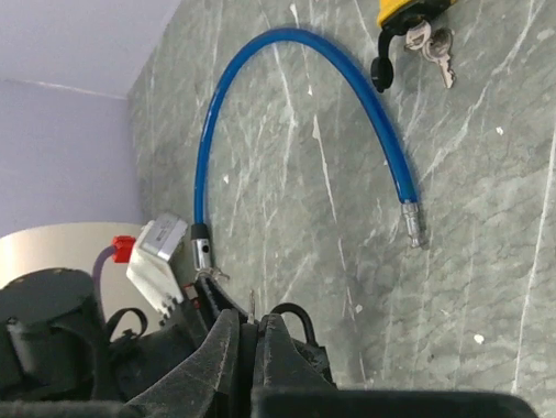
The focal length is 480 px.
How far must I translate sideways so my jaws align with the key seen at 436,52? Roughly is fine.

Right by 11 centimeters.

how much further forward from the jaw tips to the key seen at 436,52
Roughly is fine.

23 centimeters.

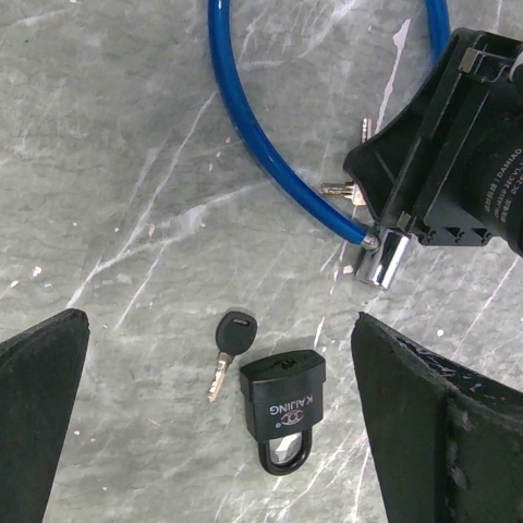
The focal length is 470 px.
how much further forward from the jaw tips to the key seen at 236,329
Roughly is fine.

8 centimeters.

